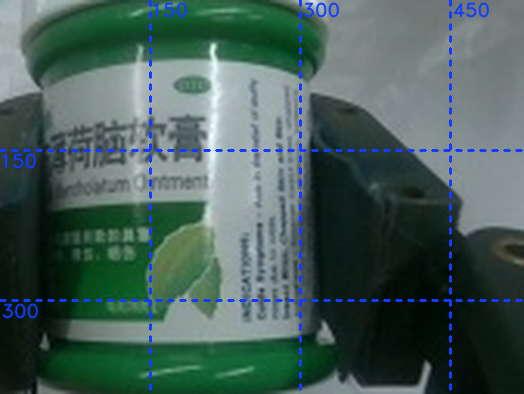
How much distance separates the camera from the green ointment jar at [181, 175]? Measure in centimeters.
8.6 cm

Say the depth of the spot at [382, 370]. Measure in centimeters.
9.1 cm

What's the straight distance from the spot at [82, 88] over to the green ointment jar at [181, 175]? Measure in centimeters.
1.9 cm

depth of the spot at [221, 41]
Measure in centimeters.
9.0 cm

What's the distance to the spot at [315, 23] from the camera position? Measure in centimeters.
9.9 cm

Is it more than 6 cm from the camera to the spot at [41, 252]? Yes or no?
Yes

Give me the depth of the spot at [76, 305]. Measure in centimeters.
8.7 cm

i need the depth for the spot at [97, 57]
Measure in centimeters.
8.9 cm

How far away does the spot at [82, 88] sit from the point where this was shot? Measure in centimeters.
9.0 cm

